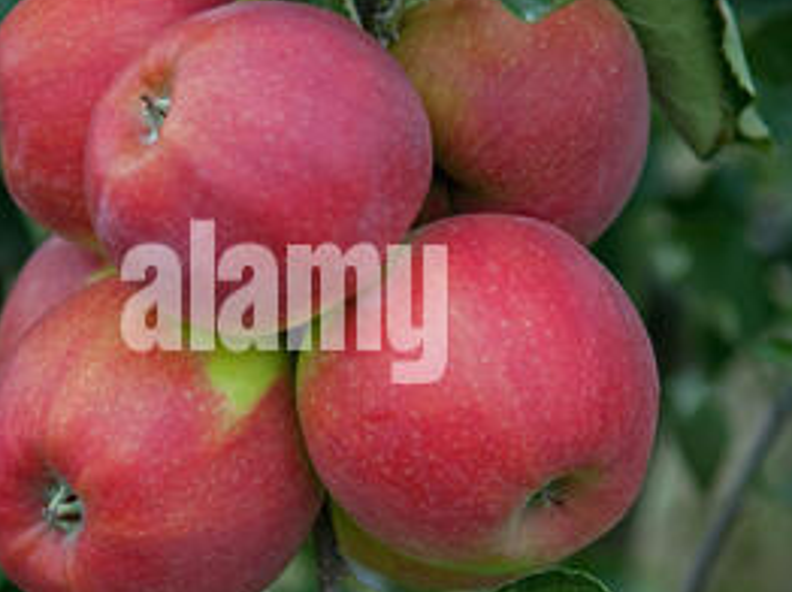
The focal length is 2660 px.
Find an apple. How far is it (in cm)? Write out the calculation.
Pixel: (488, 415)
Edge pixels: (370, 566), (606, 270)
Size in the image = √((606 − 370)² + (566 − 270)²) = 379 px
Physical size ≈ 7.9 cm
Distance from the camera = focal length × physical size / size in the image = 2660 × 7.9 / 379 = 55.4 cm
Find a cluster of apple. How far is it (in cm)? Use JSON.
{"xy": [279, 179], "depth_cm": 54.4}
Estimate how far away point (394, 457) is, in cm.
55.1
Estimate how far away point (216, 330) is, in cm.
56.9
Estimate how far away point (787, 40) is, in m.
0.857
